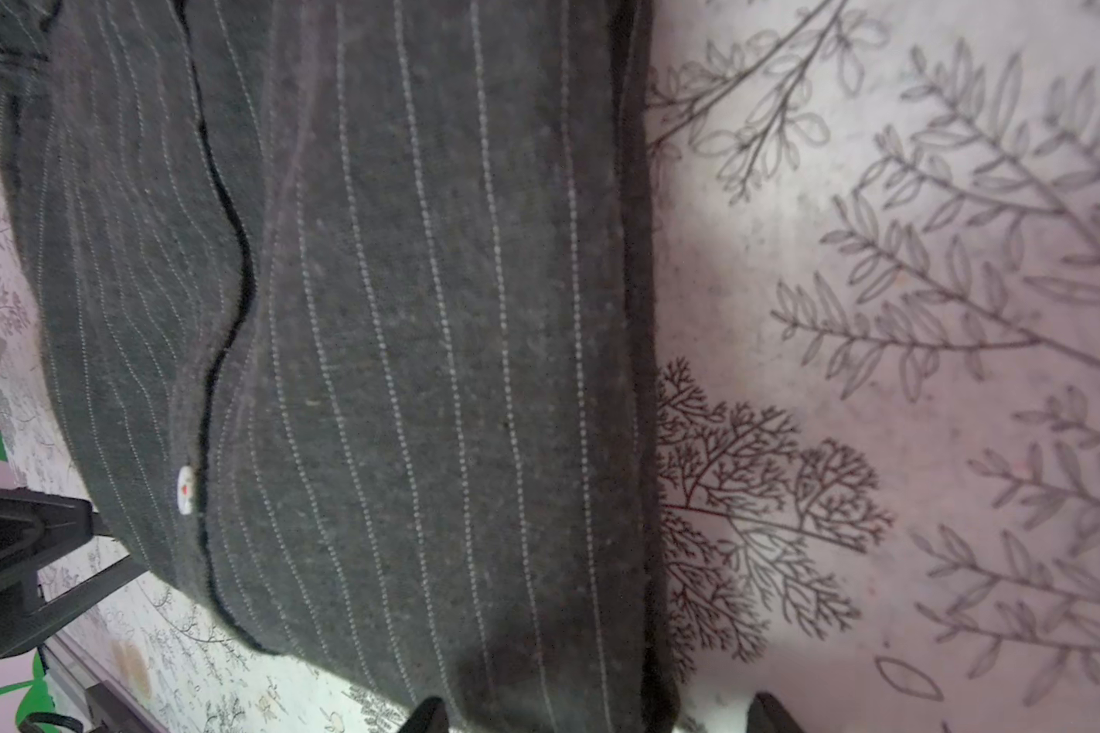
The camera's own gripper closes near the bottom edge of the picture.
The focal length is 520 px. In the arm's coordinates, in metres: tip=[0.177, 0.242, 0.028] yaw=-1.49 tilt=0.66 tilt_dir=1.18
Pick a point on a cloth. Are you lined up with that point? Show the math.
Cloth: at (326, 184)
Going straight down, the gripper lands at: (594, 729)
Gap right in the image: about -0.036 m
Gap up in the image: about 0.087 m
Image right, in the arm's axes = (cos(yaw), sin(yaw)) = (cos(-1.49), sin(-1.49)) = (0.081, -0.997)
Image up, in the arm's axes = (-sin(yaw), cos(yaw)) = (0.997, 0.081)
Move = gap right * image right + gap up * image up = -0.036 * (0.081, -0.997) + 0.087 * (0.997, 0.081) = (0.084, 0.043) m
New position = tip + move = (0.177, 0.242) + (0.084, 0.043) = (0.261, 0.285) m
Distance to move = sqrt(0.084^2 + 0.043^2) = 0.094 m
Lined up (within 0.02 m)? 0.094 >= 0.02, so no
